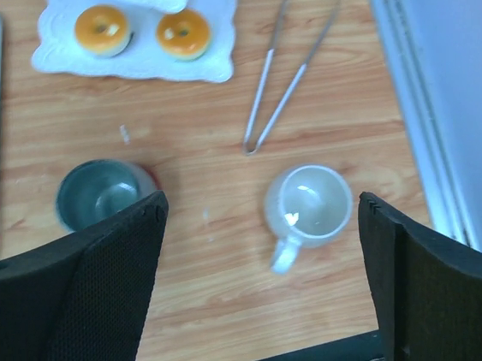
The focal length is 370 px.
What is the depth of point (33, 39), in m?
0.478
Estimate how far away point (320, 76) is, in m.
0.522
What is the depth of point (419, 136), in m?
0.525
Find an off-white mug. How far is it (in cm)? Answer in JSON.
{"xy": [307, 202], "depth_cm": 47.3}
